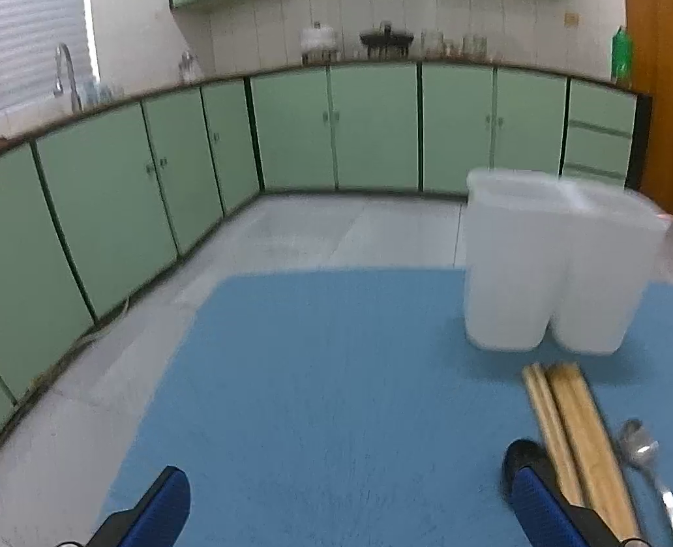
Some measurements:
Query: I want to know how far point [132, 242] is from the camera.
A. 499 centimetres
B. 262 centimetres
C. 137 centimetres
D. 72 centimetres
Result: C
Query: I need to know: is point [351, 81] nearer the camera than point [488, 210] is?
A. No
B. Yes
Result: A
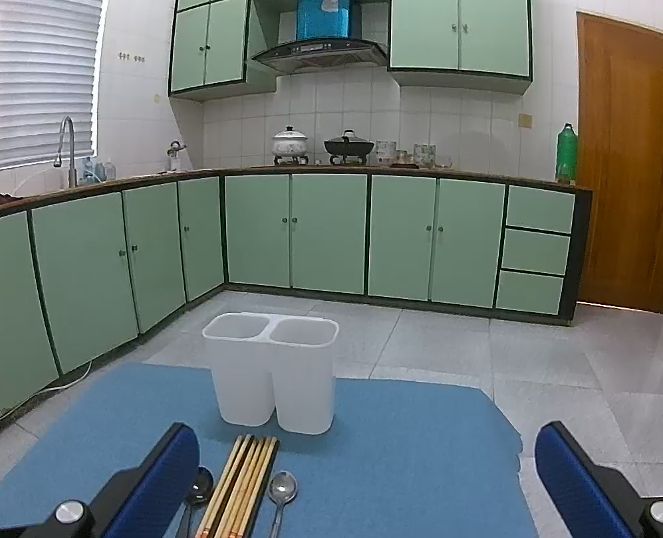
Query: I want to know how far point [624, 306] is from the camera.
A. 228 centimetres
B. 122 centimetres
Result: A
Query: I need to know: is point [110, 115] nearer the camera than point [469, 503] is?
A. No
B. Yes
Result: A
